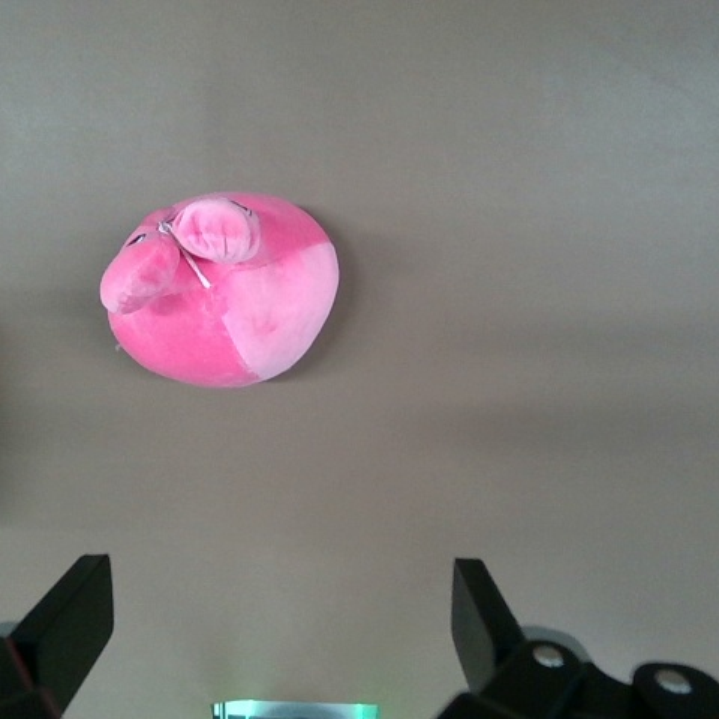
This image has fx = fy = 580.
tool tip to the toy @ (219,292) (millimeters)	264
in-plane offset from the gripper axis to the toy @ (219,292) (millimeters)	left: 61, then up: 79
